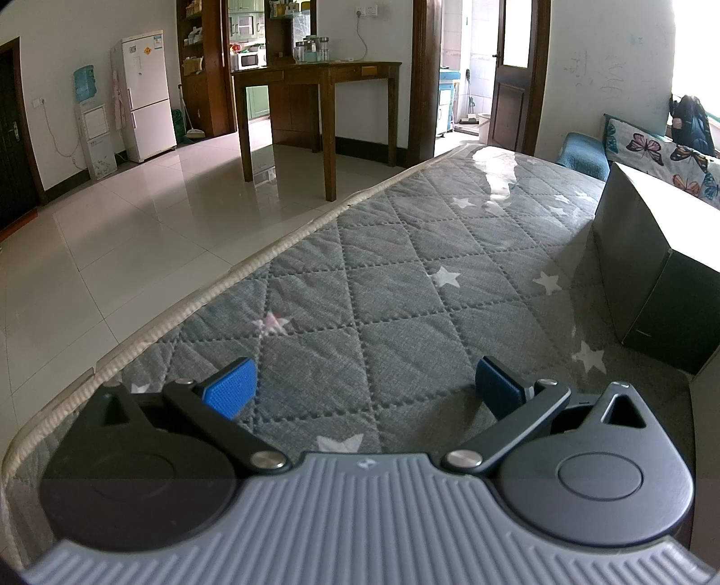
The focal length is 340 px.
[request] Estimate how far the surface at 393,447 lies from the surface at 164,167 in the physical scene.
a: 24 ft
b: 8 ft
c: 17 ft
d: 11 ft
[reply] d: 11 ft
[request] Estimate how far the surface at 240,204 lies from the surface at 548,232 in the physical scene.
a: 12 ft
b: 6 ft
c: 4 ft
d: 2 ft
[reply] b: 6 ft
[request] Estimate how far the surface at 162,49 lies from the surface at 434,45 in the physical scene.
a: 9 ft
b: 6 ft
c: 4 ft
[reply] a: 9 ft
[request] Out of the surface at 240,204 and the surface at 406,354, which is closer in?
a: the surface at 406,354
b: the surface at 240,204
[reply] a: the surface at 406,354
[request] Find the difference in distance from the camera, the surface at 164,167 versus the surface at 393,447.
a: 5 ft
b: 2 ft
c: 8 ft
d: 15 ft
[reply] c: 8 ft
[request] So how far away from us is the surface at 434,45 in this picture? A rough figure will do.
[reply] 6 ft
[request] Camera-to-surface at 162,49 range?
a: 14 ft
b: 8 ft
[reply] b: 8 ft
